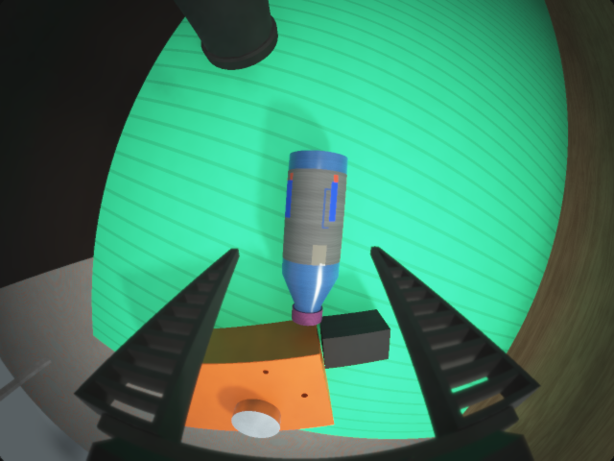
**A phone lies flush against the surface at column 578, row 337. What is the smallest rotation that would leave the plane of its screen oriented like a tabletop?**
90 degrees

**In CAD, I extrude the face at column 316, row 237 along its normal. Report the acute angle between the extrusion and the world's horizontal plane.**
88 degrees

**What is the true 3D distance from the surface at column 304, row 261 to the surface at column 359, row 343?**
0.10 m

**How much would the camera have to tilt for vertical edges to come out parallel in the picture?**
83 degrees

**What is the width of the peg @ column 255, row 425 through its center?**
0.05 m

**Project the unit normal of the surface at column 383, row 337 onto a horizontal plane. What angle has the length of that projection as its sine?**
0 degrees

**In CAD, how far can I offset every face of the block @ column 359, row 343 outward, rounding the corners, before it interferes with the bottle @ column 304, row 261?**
0.01 m

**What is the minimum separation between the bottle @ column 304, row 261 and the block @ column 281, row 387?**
0.01 m

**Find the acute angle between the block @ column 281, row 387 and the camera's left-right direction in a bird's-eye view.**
10 degrees

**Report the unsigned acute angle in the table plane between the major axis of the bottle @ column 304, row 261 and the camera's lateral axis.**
86 degrees

